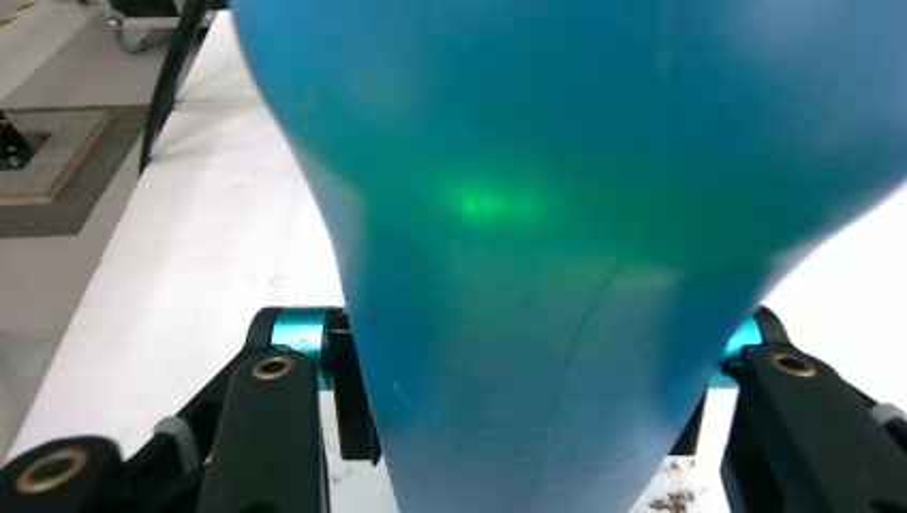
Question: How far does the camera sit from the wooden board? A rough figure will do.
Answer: 1395 mm

